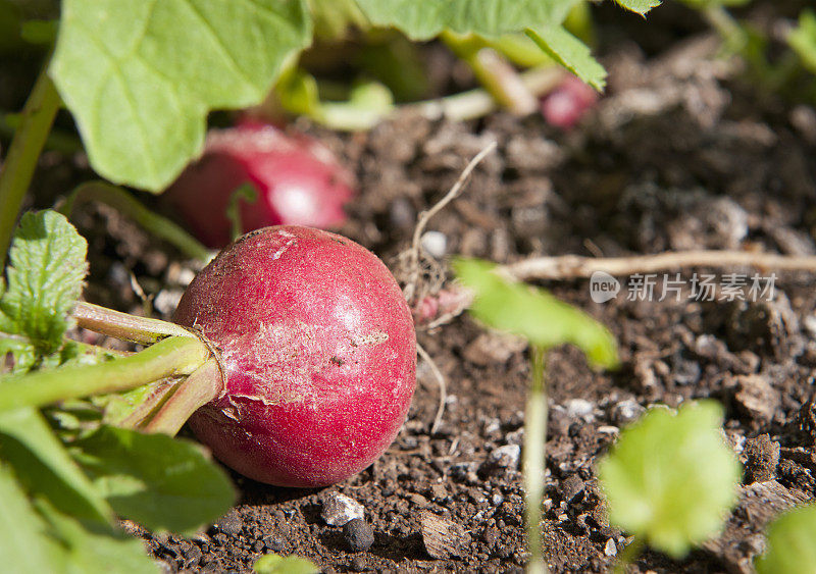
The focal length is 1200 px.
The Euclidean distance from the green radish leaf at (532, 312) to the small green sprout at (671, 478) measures 2.1 centimetres.
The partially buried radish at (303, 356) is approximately 3.0 centimetres in width.
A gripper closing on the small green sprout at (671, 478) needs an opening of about 1.5 centimetres.
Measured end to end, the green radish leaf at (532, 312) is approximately 1.8 centimetres.
